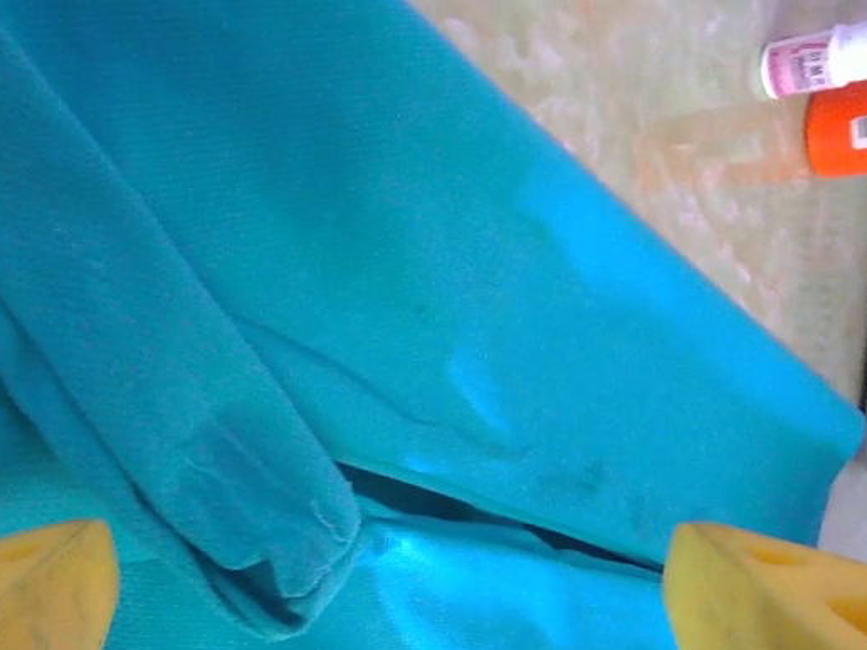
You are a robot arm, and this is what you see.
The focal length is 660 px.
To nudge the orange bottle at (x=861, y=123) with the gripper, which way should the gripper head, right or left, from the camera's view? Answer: right
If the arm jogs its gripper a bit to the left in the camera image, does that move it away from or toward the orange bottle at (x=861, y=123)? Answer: away from
